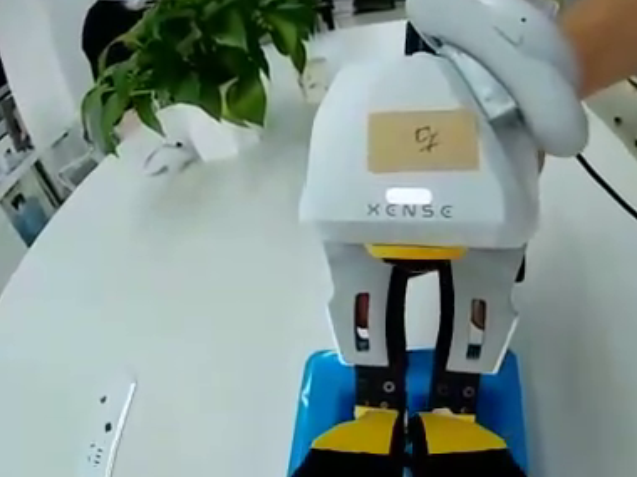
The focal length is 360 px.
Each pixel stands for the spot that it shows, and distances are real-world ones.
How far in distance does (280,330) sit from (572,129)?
10.41 inches

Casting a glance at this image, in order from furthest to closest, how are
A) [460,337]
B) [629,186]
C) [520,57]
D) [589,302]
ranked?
[629,186]
[589,302]
[460,337]
[520,57]

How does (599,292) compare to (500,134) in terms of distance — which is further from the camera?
(599,292)

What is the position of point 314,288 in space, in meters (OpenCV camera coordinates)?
(-0.004, 0.044, 0.315)

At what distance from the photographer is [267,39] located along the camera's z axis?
1.626 feet

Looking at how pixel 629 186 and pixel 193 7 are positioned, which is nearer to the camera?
pixel 629 186

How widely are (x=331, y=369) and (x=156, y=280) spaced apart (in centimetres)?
27.9

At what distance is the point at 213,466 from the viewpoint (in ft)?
0.705

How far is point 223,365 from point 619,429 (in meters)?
0.305

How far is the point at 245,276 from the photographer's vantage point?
1.158 ft

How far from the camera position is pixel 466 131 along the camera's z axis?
73mm

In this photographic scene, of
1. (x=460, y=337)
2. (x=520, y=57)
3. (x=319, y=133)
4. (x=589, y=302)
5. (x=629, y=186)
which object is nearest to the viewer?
(x=520, y=57)

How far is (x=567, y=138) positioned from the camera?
0.228 feet

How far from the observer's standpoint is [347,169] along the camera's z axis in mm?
83

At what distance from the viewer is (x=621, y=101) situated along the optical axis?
183.3cm

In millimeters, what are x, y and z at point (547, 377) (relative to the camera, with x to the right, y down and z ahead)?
(151, 96, 191)

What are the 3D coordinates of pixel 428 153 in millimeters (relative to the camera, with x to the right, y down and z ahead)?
(24, -20, 76)

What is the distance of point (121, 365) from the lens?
1.019 feet

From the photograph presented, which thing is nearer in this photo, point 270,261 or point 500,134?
point 500,134

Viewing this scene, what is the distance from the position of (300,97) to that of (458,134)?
0.711m

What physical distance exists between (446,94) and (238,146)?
541 mm

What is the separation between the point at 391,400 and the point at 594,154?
426 millimetres

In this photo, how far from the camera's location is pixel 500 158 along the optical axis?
0.074m
